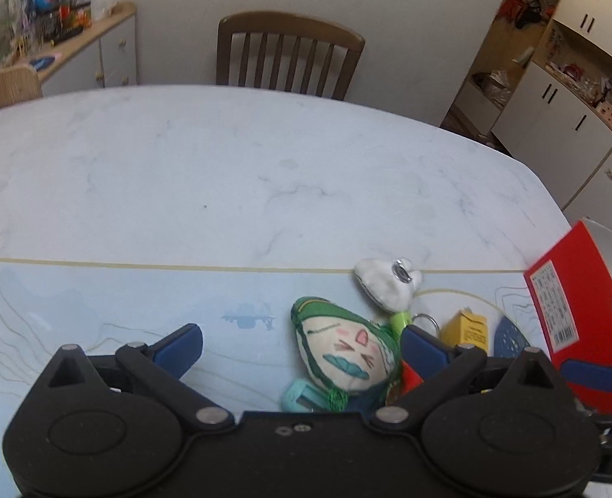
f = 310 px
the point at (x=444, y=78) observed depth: 104.0 cm.
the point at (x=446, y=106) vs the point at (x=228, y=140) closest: The point at (x=228, y=140).
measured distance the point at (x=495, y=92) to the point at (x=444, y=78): 163.3 cm.
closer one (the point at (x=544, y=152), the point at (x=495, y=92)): The point at (x=544, y=152).
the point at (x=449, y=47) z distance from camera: 91.8 cm.
